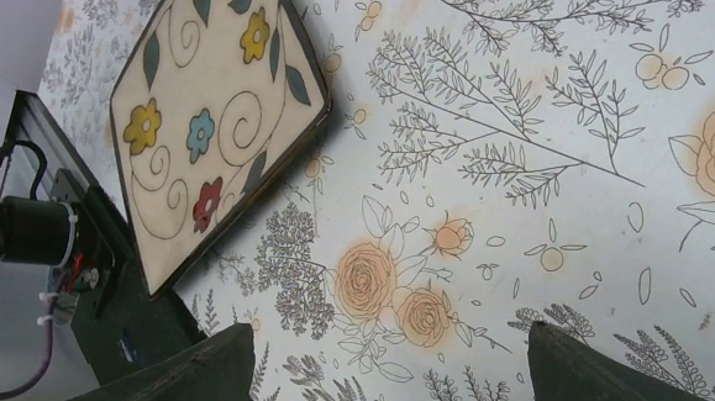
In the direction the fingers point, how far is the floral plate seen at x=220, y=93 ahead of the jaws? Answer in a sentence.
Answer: The gripper's remaining advance to be level with the floral plate seen at x=220, y=93 is 22.3 centimeters.
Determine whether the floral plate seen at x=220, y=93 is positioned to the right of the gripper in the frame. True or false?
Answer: False
